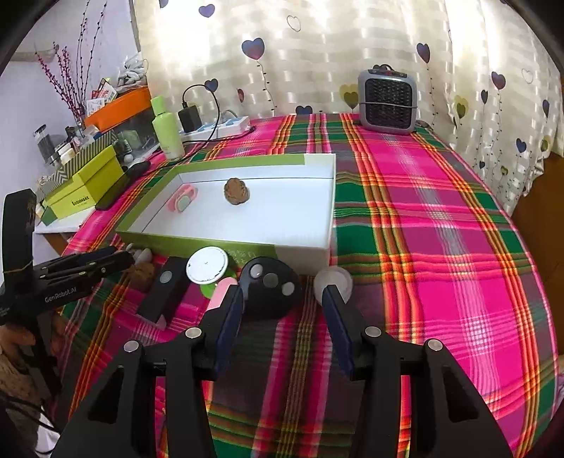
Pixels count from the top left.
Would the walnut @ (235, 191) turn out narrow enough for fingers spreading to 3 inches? Yes
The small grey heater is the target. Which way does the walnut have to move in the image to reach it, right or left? right
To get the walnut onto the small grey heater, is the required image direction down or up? up
